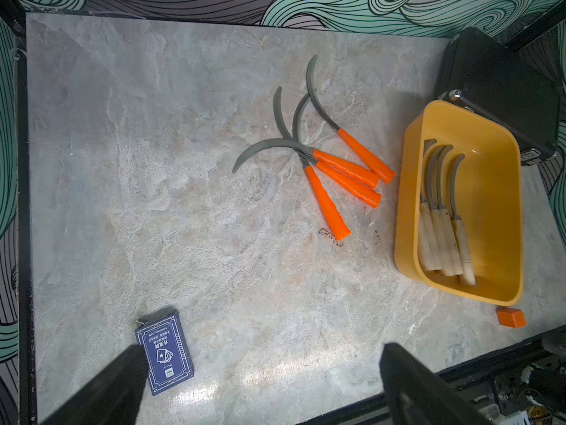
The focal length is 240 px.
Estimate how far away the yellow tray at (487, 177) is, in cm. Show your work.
Real size ≈ 25.8 cm
Opposite edges: (398, 197), (521, 206)
Size in the image = √((521 − 398)² + (206 − 197)²) = 123 px
Distance = focal length × real size / size in the image = 240 × 25.8 / 123 = 50.3 cm
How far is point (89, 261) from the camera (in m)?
0.36
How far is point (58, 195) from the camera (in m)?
0.37
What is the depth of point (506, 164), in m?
0.52
